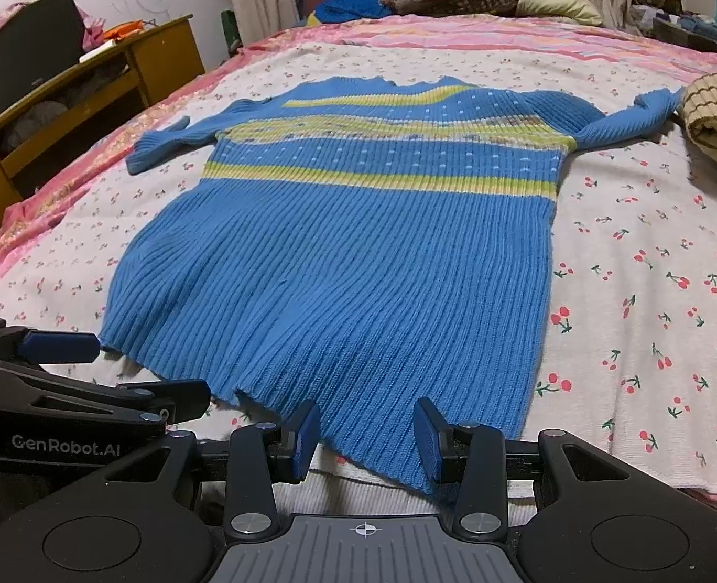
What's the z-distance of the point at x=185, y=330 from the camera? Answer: 245 millimeters
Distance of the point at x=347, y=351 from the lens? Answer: 188 millimeters
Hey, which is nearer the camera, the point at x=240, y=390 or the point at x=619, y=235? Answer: the point at x=240, y=390
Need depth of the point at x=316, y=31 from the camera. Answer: 1136 millimeters
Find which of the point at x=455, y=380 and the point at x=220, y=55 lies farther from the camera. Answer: the point at x=220, y=55
